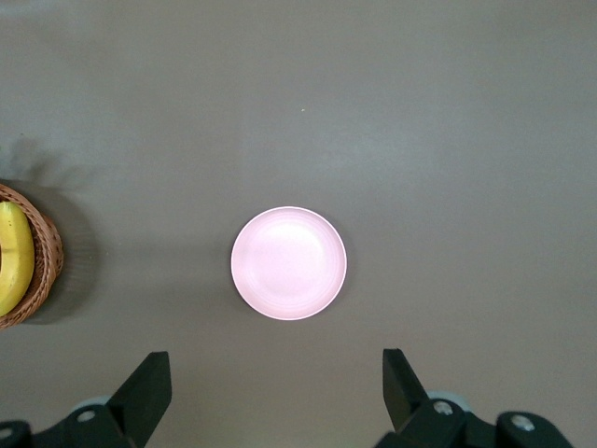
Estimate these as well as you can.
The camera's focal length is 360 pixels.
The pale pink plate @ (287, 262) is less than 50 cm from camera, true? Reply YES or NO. NO.
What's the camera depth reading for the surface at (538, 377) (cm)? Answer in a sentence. Along the camera's viewing axis, the surface at (538, 377) is 66.7 cm out.
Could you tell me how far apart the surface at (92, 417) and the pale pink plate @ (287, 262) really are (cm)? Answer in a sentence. The vector from the surface at (92, 417) to the pale pink plate @ (287, 262) has a length of 53.4 cm.
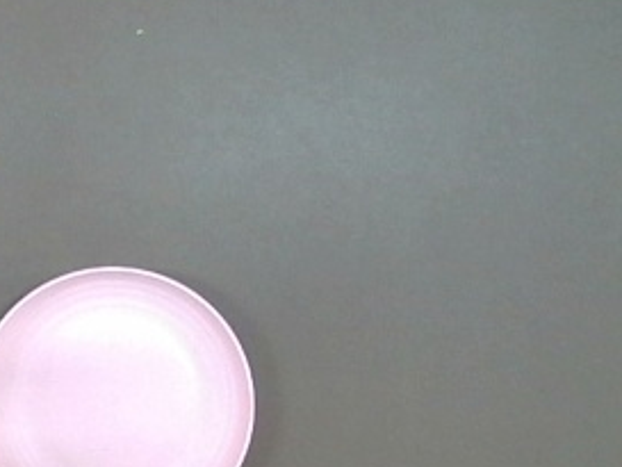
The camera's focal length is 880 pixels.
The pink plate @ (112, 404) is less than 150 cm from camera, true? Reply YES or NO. YES.
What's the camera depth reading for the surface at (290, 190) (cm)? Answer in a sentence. Along the camera's viewing axis, the surface at (290, 190) is 64.0 cm out.
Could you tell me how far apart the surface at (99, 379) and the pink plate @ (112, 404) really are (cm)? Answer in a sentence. The vector from the surface at (99, 379) to the pink plate @ (112, 404) has a length of 2.1 cm.
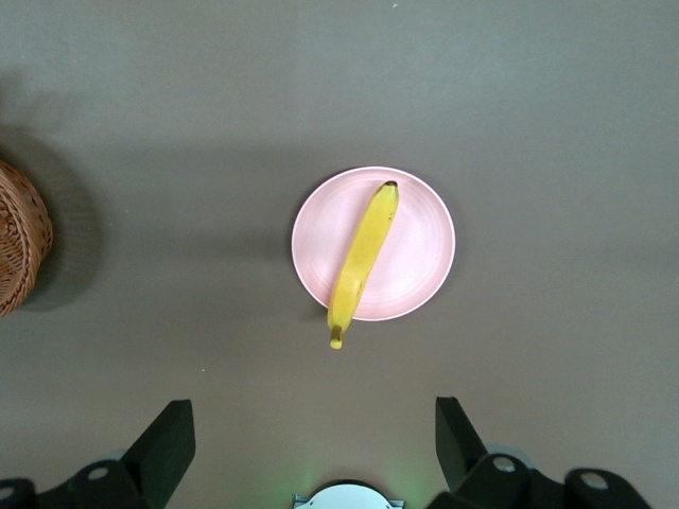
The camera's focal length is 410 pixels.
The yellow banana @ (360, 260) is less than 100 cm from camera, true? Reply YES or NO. YES.
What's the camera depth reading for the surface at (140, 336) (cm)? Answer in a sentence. Along the camera's viewing axis, the surface at (140, 336) is 57.7 cm out.
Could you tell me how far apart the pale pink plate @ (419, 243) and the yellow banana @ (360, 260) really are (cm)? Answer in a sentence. The vector from the pale pink plate @ (419, 243) to the yellow banana @ (360, 260) has a length of 7.9 cm.
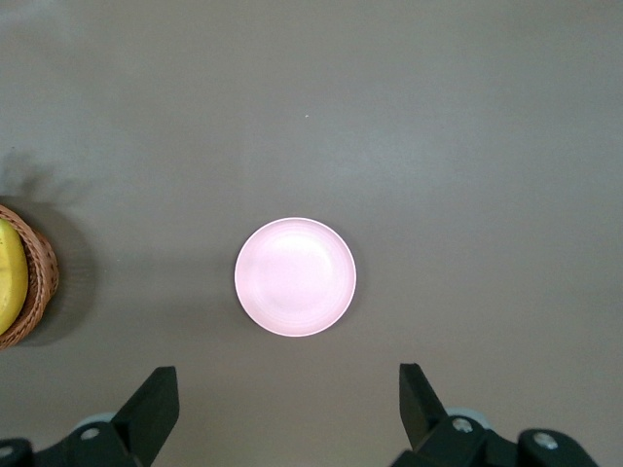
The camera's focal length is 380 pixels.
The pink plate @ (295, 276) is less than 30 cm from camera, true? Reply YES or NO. NO.
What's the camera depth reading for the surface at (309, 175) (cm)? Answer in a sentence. Along the camera's viewing axis, the surface at (309, 175) is 62.1 cm out.
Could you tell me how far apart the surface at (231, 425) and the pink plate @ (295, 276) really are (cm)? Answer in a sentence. The vector from the surface at (231, 425) to the pink plate @ (295, 276) has a length of 29.3 cm.
